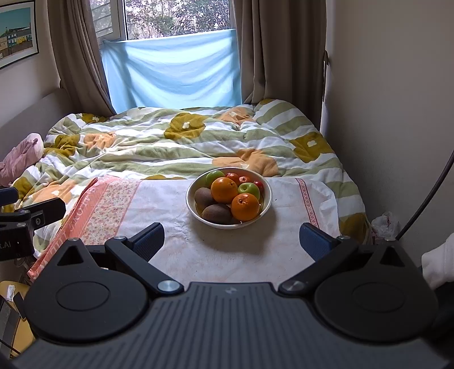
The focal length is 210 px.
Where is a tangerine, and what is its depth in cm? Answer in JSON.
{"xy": [224, 190], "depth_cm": 44.9}
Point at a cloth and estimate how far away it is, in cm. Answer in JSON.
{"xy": [281, 41], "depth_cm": 113.1}
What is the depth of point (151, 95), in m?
1.619
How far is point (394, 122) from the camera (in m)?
0.690
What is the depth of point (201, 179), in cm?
54.2
